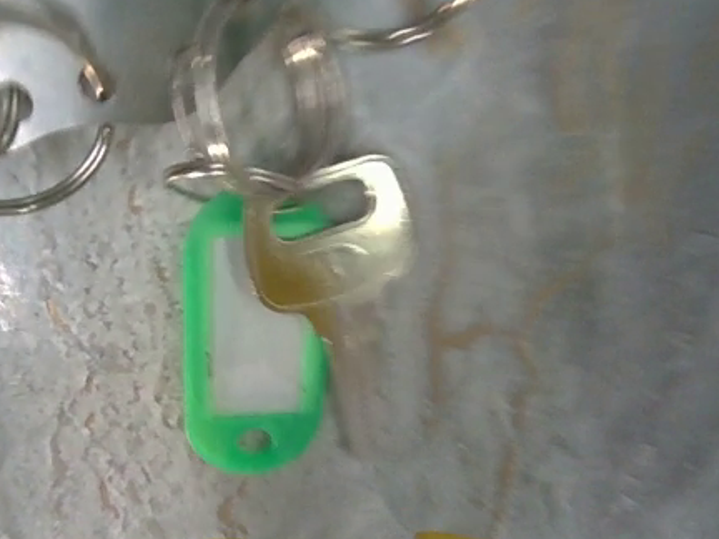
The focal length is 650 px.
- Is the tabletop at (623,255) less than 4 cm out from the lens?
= no
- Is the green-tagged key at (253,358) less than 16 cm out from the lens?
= yes
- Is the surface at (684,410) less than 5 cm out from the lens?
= no
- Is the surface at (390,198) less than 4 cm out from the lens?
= no
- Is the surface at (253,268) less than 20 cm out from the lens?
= yes
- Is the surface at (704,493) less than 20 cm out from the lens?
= yes
